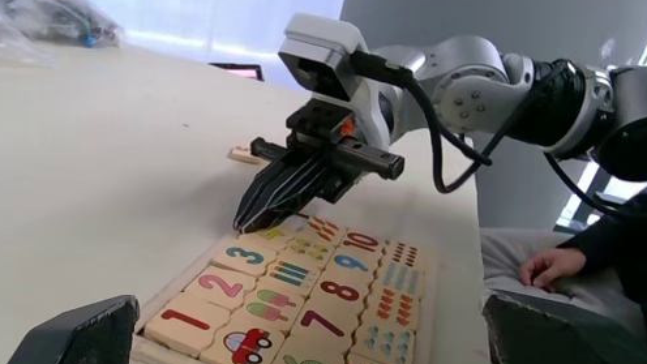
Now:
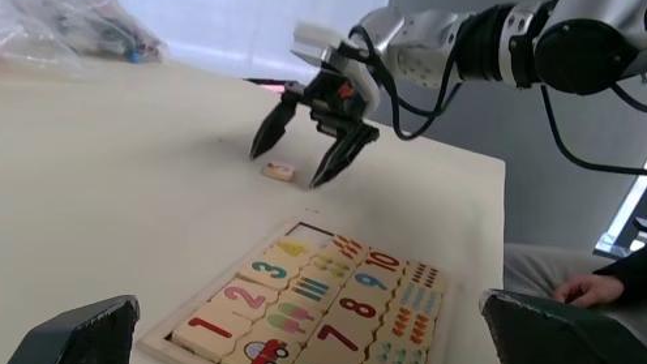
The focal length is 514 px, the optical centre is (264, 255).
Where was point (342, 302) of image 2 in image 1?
[323, 285]
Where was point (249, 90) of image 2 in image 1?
[216, 75]
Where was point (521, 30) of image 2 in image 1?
moved
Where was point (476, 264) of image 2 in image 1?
[454, 241]
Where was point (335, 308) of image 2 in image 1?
[317, 292]
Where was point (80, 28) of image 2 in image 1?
[29, 10]
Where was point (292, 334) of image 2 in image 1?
[274, 322]
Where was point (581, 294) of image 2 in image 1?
[545, 268]
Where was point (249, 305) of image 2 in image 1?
[226, 294]
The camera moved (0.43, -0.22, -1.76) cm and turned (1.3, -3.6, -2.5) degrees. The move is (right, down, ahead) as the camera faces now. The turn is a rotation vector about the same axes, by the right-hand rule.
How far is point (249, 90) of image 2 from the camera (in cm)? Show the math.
In image 1: (216, 75)
Lens distortion: small
With the camera's turn undone = (216, 75) rotated by (-1.3, 3.6, 2.5) degrees = (256, 87)
Shift in x = 256 - 249 = 7 px, too small to triangulate
Depth by eye ~ 80.8 cm
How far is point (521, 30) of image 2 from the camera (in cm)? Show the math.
In image 1: it moved, so can't triangulate
Depth by eye ~ 40.9 cm
